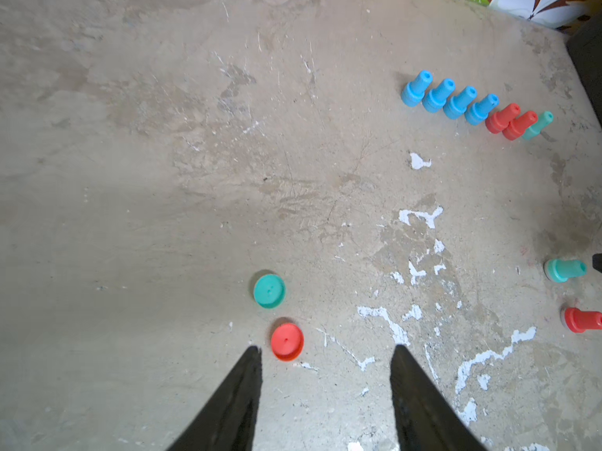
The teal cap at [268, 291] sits 223 millimetres from the camera.
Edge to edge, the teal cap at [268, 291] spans 27 millimetres.
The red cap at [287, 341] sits 216 millimetres from the camera.
